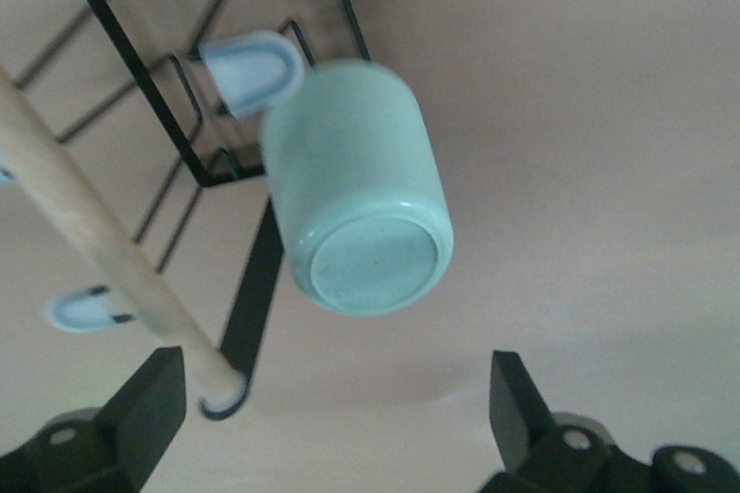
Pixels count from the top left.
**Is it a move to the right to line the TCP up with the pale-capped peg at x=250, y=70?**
no

